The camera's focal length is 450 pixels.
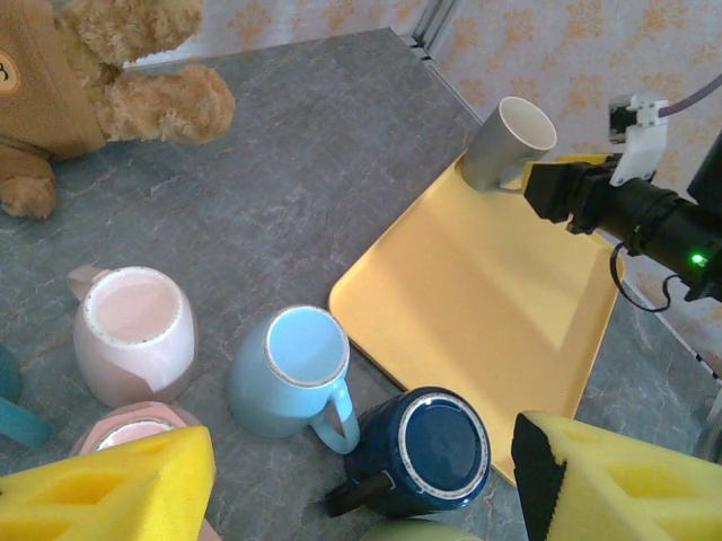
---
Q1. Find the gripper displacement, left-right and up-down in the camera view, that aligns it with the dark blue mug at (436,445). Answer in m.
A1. 0.052 right, 0.171 down

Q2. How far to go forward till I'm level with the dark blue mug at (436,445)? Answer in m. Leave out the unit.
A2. 0.155

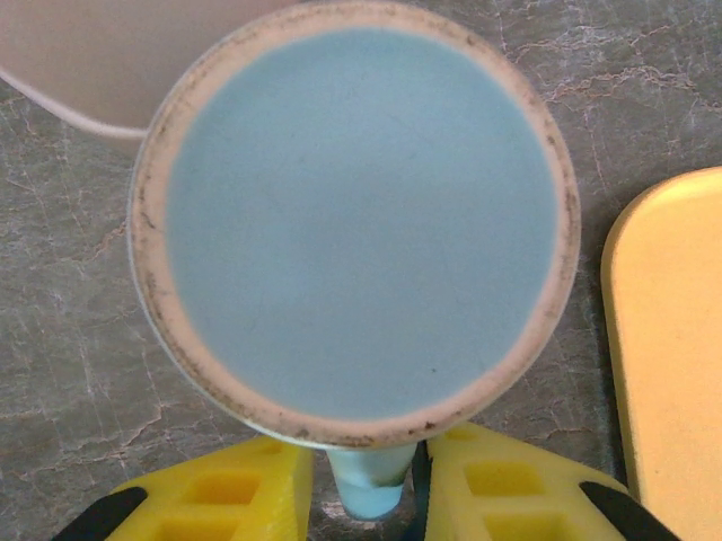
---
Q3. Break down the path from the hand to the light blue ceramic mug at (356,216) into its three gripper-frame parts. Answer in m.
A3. 0.001 left, 0.054 up, 0.015 back

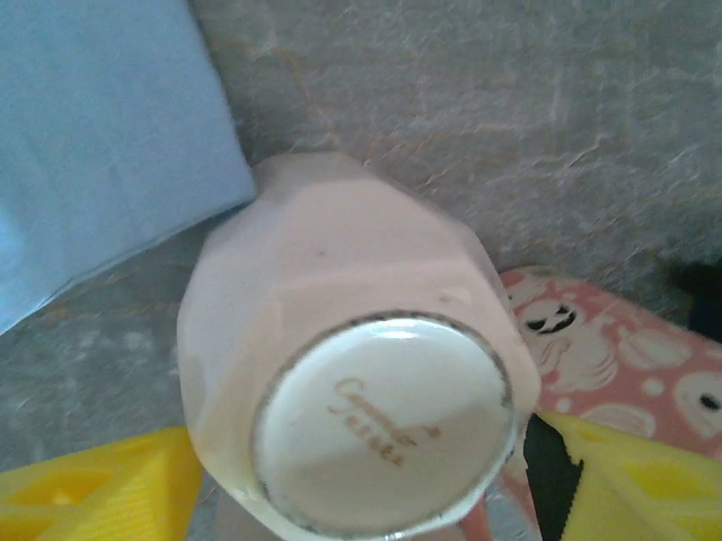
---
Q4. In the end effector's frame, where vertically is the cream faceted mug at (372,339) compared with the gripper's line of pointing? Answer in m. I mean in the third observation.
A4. 0.033 up

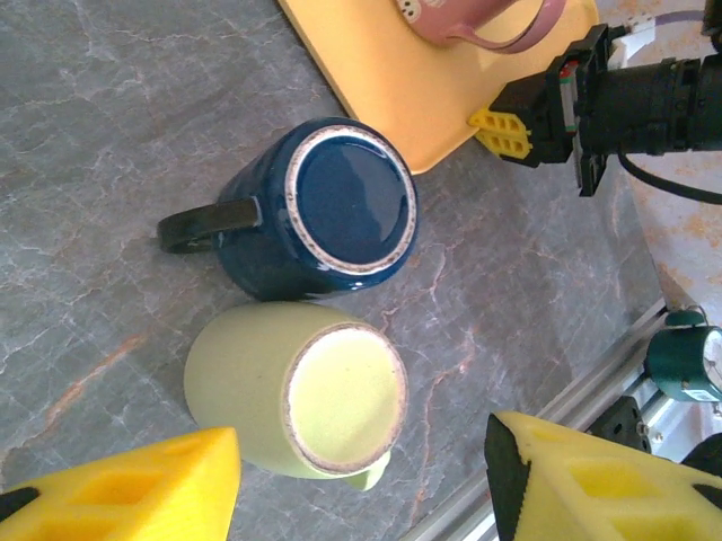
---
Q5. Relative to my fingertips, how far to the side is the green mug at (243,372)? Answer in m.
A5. 0.047 left

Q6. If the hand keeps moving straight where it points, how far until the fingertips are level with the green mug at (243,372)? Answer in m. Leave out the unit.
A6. 0.072

